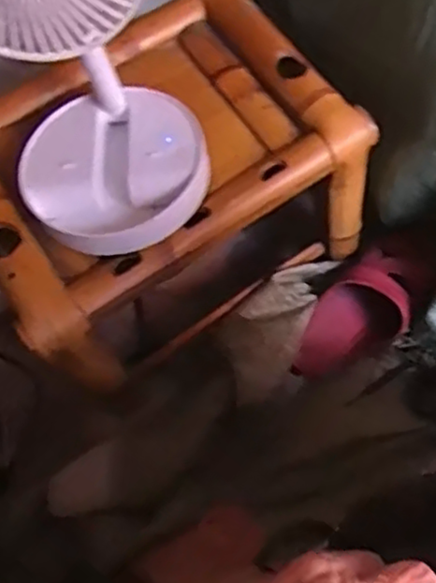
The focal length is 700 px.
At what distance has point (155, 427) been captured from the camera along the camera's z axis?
0.74 meters

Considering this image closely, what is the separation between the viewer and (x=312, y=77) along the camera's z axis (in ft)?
2.18

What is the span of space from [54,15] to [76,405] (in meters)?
0.43

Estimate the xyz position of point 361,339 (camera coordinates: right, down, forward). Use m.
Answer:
(0.167, 0.055, 0.801)

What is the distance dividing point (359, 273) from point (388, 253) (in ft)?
0.14

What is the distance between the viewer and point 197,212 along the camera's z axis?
2.036 feet

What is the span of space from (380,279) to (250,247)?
188 millimetres

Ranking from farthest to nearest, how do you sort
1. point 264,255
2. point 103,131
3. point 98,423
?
point 264,255 > point 98,423 > point 103,131

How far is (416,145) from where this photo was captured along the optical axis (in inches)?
26.70

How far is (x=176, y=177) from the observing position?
62.1 cm

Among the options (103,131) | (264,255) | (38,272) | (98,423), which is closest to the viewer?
(38,272)

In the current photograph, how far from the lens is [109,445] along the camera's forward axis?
29.57 inches

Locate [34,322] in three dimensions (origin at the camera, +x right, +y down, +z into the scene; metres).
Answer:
(-0.152, 0.026, 0.593)

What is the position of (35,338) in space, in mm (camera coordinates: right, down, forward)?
(-150, 39, 589)

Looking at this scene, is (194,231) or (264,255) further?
(264,255)

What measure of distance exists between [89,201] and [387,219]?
318 mm

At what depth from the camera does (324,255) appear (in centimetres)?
82.2

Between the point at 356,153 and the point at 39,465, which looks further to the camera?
the point at 39,465

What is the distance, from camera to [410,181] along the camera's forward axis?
698mm

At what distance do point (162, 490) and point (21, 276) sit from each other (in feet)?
0.86

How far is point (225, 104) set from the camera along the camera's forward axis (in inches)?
27.55

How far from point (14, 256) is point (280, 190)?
9.49 inches
